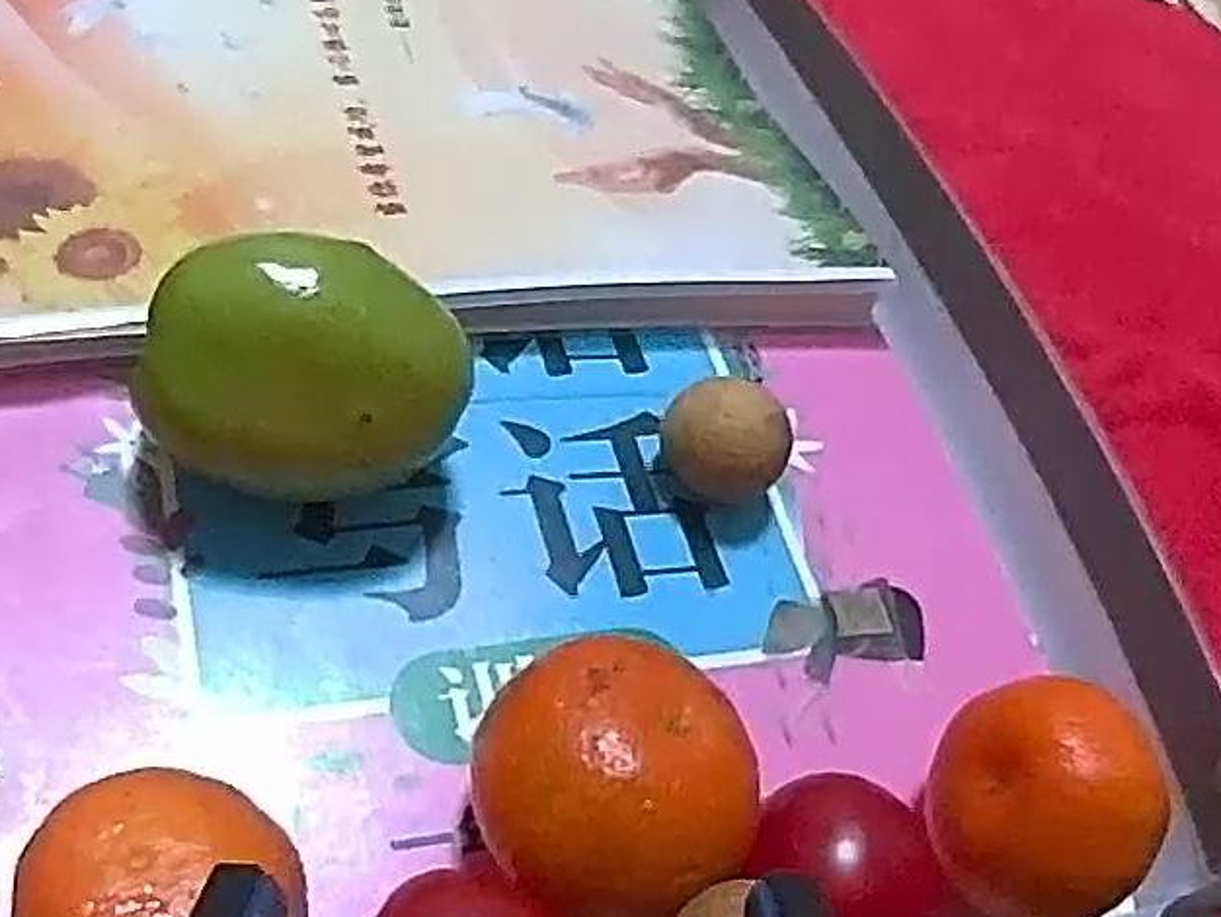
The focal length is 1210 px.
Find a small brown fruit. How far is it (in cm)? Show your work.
Position in the image: (728, 438)
Edge pixels: (662, 440), (792, 440)
Size in pixels = 792 - 662 = 130 px
Actual size ~ 2.4 cm
Depth = focal length * actual size / size in pixels = 1210 * 2.4 / 130 = 22.3 cm
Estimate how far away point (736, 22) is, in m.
0.306
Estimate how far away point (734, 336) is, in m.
0.252
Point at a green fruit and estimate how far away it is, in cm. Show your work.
Position in the image: (295, 367)
Edge pixels: (147, 335), (464, 399)
Size in pixels = sqrt((464 - 147)**2 + (399 - 335)**2) = 323 px
Actual size ~ 5.1 cm
Depth = focal length * actual size / size in pixels = 1210 * 5.1 / 323 = 19.1 cm
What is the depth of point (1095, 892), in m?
0.170
